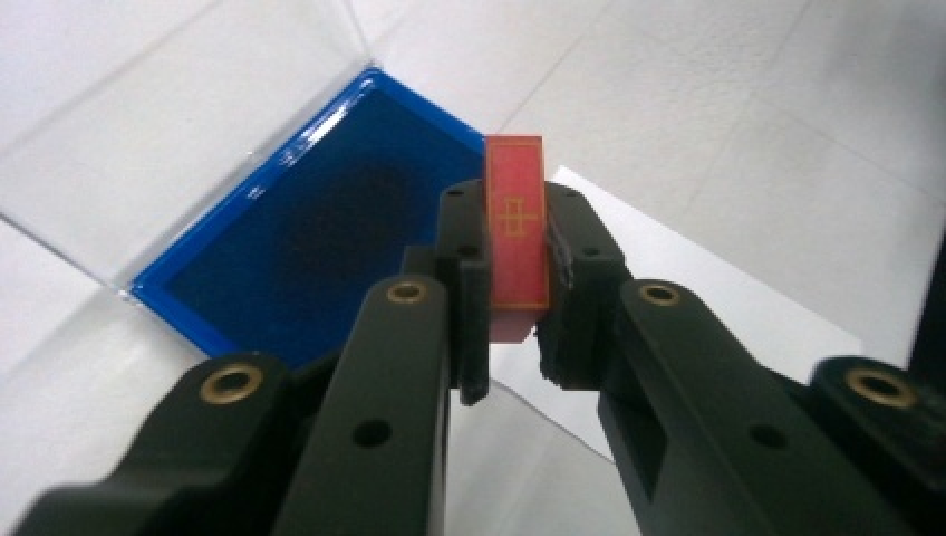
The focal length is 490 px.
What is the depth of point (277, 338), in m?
0.17
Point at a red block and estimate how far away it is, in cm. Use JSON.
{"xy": [514, 150], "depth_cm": 10.7}
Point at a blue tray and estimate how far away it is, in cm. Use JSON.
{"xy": [262, 280], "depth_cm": 17.3}
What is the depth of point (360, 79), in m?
0.21
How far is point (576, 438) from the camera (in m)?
0.18
